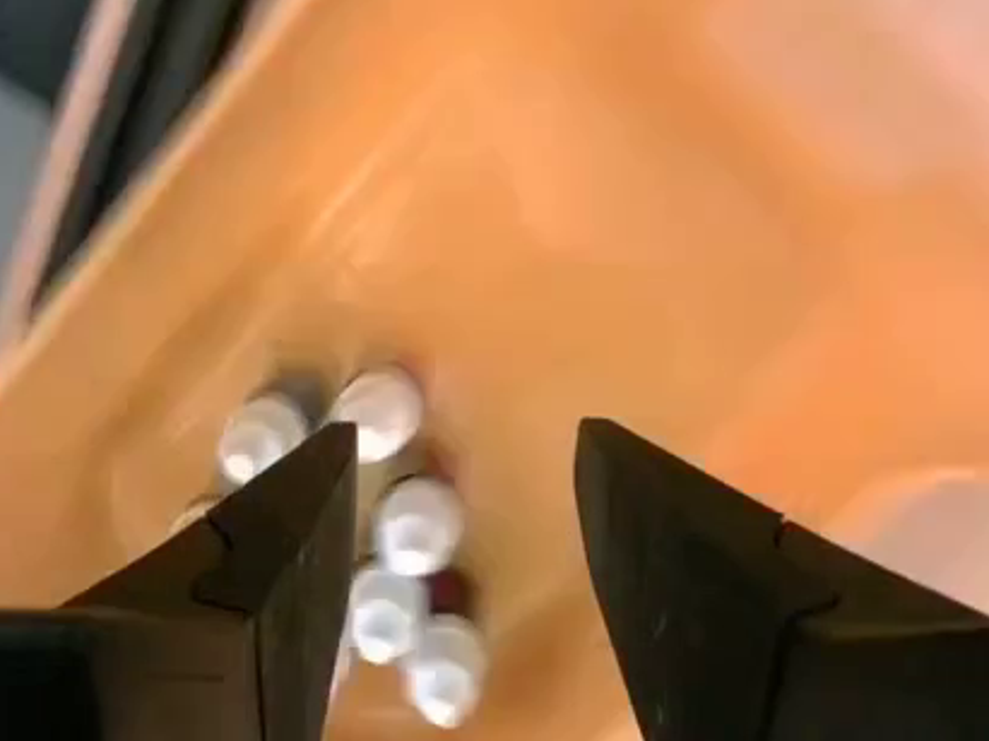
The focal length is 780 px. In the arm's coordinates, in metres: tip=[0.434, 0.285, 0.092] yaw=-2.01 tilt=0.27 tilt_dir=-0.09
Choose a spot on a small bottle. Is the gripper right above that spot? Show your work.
Small bottle: at (378, 402)
Where the gripper would land: (479, 360)
Offset right in the picture: about -0.023 m
Offset up in the picture: about -0.007 m
Picture right, in the arm's axes = (cos(yaw), sin(yaw)) = (cos(-2.01), sin(-2.01)) = (-0.425, -0.905)
Picture up, in the arm's axes = (-sin(yaw), cos(yaw)) = (0.905, -0.425)
Move = offset right * picture right + offset up * picture up = -0.023 * (-0.425, -0.905) + (-0.007) * (0.905, -0.425) = (0.003, 0.024) m
New position = tip + move = (0.434, 0.285) + (0.003, 0.024) = (0.437, 0.309) m
Distance to move = sqrt(0.003^2 + 0.024^2) = 0.024 m
Lined up (within 0.02 m)? 0.024 >= 0.02, so no
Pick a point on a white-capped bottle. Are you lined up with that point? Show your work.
White-capped bottle: at (388, 597)
Where the gripper would land: (479, 360)
Offset right in the picture: about -0.020 m
Offset up in the picture: about -0.048 m
Picture right, in the arm's axes = (cos(yaw), sin(yaw)) = (cos(-2.01), sin(-2.01)) = (-0.425, -0.905)
Picture up, in the arm's axes = (-sin(yaw), cos(yaw)) = (0.905, -0.425)
Move = offset right * picture right + offset up * picture up = -0.020 * (-0.425, -0.905) + (-0.048) * (0.905, -0.425) = (-0.035, 0.039) m
New position = tip + move = (0.434, 0.285) + (-0.035, 0.039) = (0.399, 0.324) m
Distance to move = sqrt((-0.035)^2 + 0.039^2) = 0.052 m
Lined up (within 0.02 m)? 0.052 >= 0.02, so no
